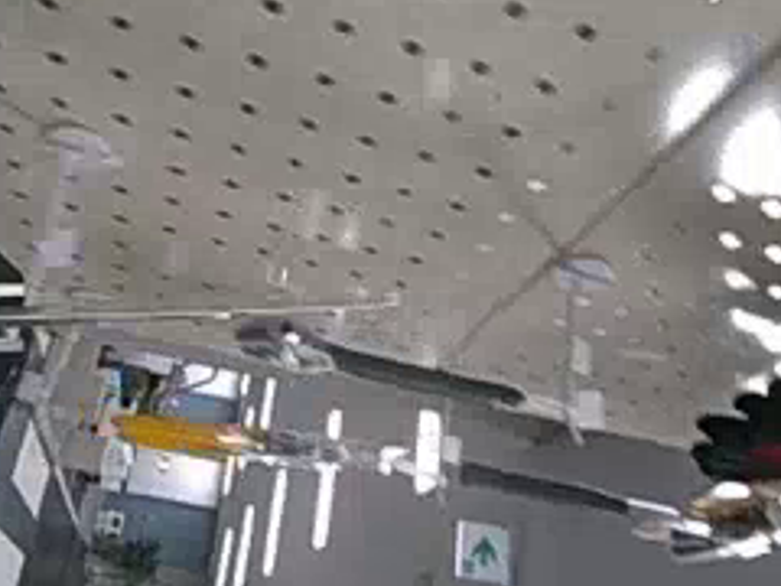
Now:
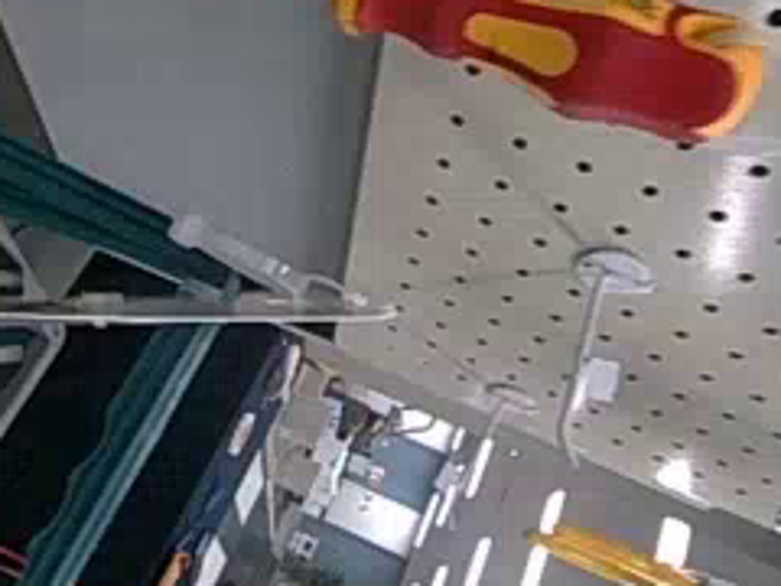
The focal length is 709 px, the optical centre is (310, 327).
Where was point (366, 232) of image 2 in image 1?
out of view
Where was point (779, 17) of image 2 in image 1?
out of view
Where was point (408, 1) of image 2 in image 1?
out of view
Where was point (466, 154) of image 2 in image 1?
out of view
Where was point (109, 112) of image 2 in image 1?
out of view
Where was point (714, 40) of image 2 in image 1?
out of view
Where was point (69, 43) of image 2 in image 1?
out of view
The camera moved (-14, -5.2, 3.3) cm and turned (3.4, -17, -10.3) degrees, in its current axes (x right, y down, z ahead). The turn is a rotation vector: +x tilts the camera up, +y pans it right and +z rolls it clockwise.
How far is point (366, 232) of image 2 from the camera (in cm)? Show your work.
Same point in image 1: out of view, so can't triangulate
Estimated depth ~ 40.9 cm
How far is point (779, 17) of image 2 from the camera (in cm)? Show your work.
Same point in image 1: out of view, so can't triangulate
Estimated depth ~ 22.0 cm
